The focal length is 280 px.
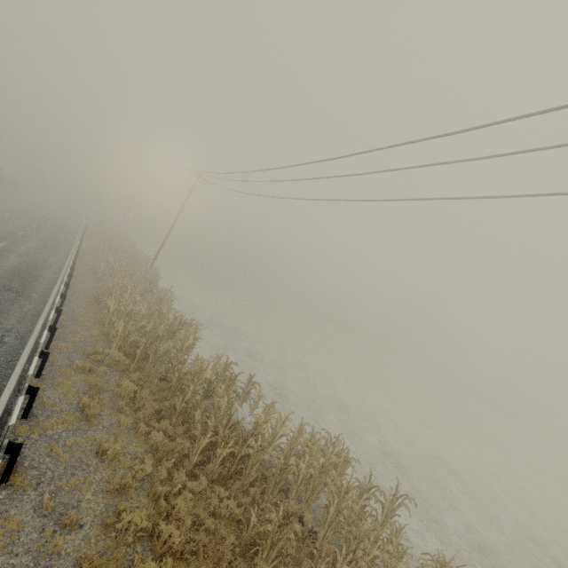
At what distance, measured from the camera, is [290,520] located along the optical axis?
6406mm

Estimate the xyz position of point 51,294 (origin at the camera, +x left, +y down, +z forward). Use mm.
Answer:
(12503, 548, 15242)

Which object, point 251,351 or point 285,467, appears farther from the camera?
point 251,351

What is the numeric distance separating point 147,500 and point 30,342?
779 centimetres

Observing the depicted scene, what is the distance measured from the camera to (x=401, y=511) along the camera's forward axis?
1139cm

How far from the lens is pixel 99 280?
21.7 meters

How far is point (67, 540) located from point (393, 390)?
106 feet

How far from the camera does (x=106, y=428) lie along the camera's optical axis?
8.48m

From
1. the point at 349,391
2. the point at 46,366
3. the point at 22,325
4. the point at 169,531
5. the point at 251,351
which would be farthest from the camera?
the point at 349,391

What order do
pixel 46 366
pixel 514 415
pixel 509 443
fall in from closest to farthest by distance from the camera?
pixel 46 366
pixel 509 443
pixel 514 415

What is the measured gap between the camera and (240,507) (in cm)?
773

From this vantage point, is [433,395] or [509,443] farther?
[433,395]

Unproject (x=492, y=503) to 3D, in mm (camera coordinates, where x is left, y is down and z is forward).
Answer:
(-11399, 12031, 15555)

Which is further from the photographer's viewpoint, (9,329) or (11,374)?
(9,329)

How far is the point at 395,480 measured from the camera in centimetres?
1346

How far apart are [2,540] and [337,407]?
55.9 feet

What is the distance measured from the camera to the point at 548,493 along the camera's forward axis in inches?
861

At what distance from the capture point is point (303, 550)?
7.22 metres

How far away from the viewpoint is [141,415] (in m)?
9.05

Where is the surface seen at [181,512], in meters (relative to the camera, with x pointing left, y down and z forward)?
(2.37, 5.29, 6.57)
